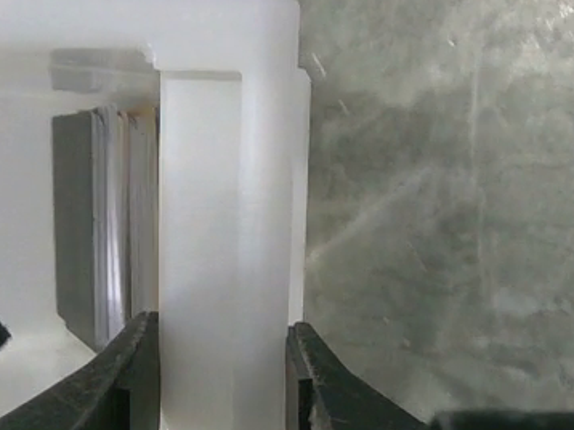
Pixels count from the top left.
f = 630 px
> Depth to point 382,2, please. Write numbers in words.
One hundred sixty-two millimetres.
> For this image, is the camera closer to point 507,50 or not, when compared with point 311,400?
No.
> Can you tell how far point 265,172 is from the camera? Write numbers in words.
One hundred thirty millimetres.
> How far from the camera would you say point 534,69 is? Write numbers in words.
One hundred thirty-one millimetres.
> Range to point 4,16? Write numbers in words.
One hundred thirty-five millimetres.
